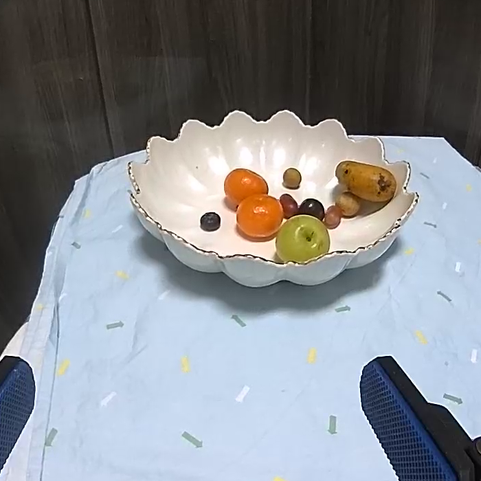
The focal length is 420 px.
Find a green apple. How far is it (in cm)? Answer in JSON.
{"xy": [303, 238], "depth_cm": 34.6}
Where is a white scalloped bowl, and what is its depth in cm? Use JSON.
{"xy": [176, 183], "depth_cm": 46.5}
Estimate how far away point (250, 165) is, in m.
0.503
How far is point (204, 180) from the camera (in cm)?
48.6
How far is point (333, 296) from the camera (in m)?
0.352
